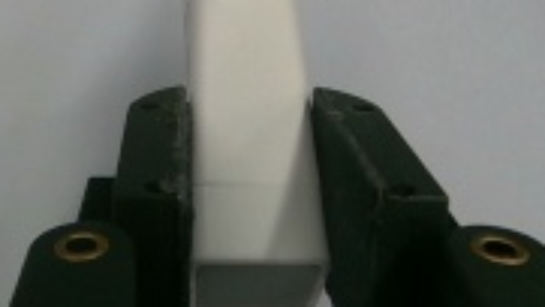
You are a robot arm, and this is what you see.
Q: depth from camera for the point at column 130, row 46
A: Maybe 7.3 inches.
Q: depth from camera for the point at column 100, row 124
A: Maybe 6.7 inches.
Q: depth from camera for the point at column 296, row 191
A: Maybe 3.8 inches.
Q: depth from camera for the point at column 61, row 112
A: Maybe 6.7 inches.
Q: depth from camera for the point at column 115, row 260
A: Maybe 2.7 inches.
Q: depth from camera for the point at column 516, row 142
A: Maybe 7.4 inches.
